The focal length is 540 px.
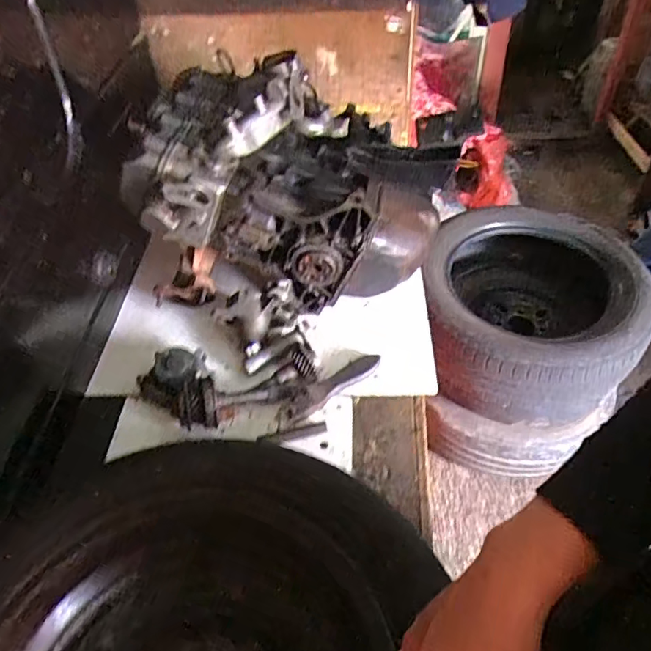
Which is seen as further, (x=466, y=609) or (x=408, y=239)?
(x=408, y=239)

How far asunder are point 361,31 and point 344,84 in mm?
111

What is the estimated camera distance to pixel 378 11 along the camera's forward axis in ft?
3.31

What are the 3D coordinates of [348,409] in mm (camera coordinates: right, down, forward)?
(36, 129, 838)

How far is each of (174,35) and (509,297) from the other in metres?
1.04

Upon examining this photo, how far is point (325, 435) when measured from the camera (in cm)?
80.0

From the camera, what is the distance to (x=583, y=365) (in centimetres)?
116.4

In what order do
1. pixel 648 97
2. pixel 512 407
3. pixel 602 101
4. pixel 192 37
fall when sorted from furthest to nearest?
pixel 602 101, pixel 648 97, pixel 512 407, pixel 192 37

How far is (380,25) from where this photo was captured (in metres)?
1.04

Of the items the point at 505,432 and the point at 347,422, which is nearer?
the point at 347,422

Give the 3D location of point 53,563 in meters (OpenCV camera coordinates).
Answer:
(-0.286, 0.250, 0.571)

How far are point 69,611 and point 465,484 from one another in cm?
108.9

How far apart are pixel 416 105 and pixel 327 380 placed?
1521 mm

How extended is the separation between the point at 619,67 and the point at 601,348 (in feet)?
5.73

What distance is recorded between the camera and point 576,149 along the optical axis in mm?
2346

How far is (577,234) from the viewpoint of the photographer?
4.474 feet

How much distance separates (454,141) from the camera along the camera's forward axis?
87.3cm

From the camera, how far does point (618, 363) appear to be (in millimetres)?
1171

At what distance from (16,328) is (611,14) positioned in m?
2.63

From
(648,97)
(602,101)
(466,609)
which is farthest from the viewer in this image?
(602,101)

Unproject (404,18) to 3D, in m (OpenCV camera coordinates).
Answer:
(0.148, -0.575, 1.021)

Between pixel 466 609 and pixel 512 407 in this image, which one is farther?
pixel 512 407

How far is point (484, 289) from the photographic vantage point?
1510mm
